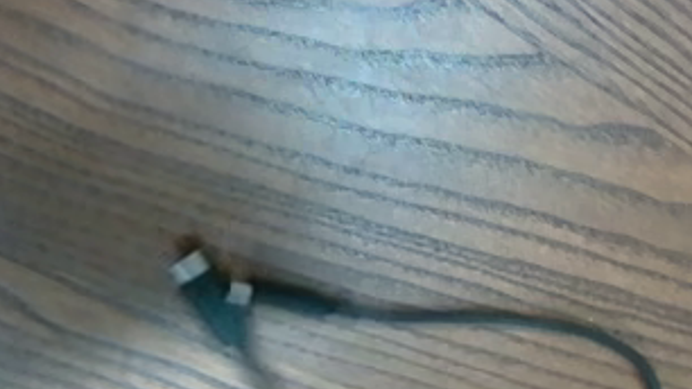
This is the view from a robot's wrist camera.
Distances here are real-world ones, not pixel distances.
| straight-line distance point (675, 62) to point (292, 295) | 14 centimeters |
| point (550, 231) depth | 24 centimeters |
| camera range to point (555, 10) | 22 centimeters |
